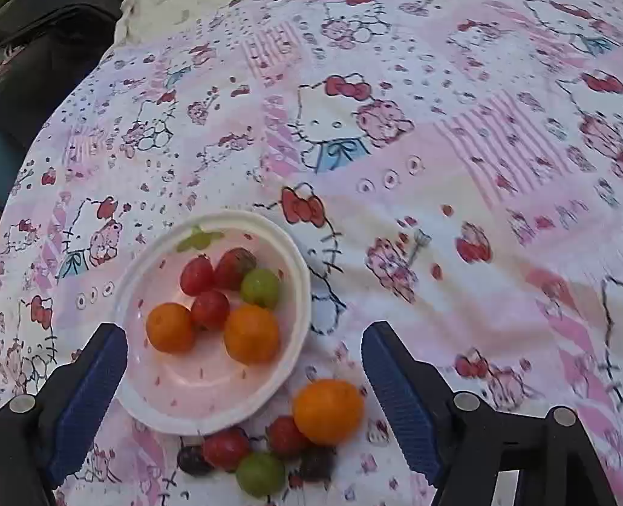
### How far from the surface at (323, 369) is the surface at (32, 235)? Give it in cm.
43

### I want to know how far the surface at (499, 483) is from the camera. Give it in cm.
16

### Measure the surface at (499, 483) to the surface at (388, 191), straight line. Give it in cm.
22

### Tell me the distance between the camera and the surface at (143, 283). Give it in cm.
33

### How far is the surface at (9, 81) from me, looking through this camera? Give it in cm.
54

### At what distance from the camera does the surface at (388, 191) appear? Give it in cm.
29

